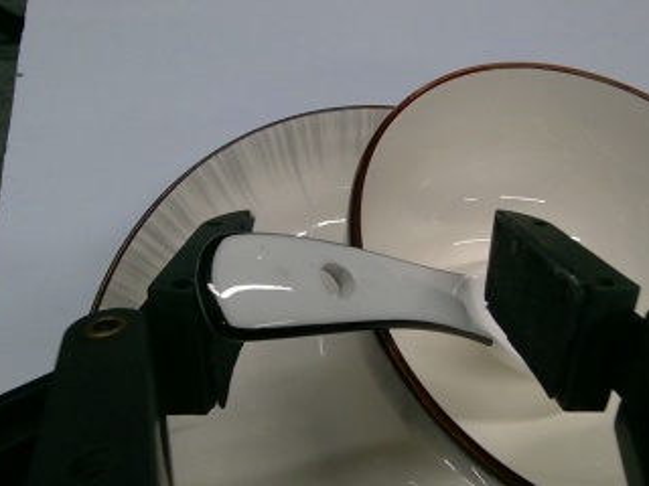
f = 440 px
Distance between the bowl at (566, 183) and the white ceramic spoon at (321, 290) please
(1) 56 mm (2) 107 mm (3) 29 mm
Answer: (2) 107 mm
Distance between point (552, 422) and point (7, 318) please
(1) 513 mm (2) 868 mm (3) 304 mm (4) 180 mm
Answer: (4) 180 mm
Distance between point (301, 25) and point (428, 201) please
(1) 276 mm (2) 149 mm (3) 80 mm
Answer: (2) 149 mm
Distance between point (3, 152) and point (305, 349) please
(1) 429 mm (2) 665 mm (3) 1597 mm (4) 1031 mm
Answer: (4) 1031 mm
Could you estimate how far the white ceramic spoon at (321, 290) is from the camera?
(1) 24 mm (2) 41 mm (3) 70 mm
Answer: (3) 70 mm
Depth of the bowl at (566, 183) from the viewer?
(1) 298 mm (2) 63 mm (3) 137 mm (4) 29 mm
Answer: (3) 137 mm
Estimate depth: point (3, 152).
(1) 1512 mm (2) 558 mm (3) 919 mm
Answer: (3) 919 mm
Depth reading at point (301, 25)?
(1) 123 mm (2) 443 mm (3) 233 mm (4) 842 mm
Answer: (3) 233 mm
